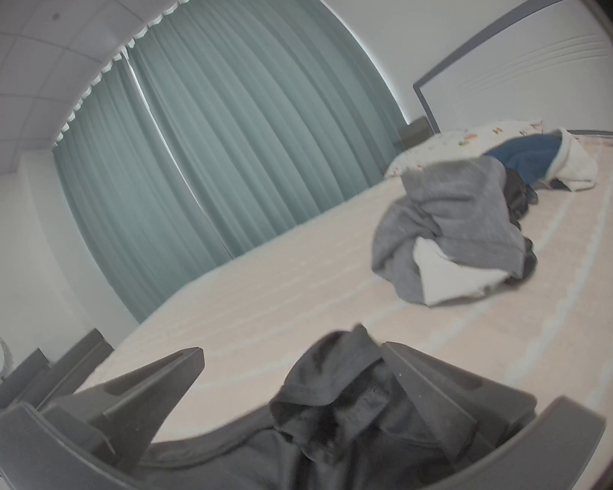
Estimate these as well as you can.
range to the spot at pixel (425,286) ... 20.0 cm.
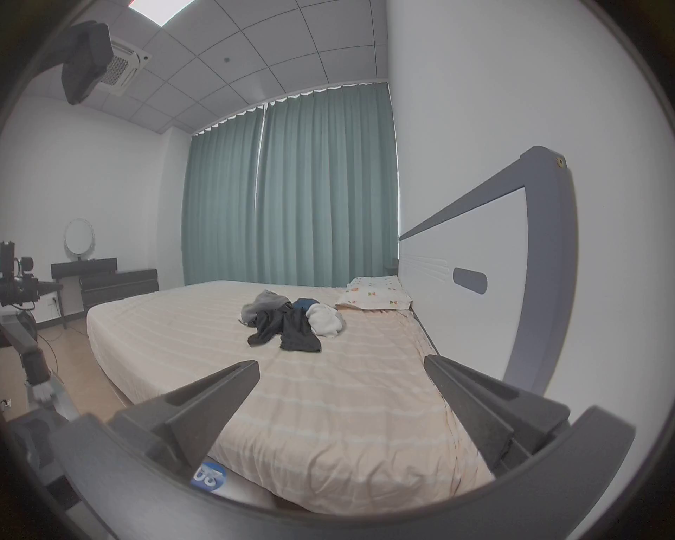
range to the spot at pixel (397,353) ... 54.7 cm.
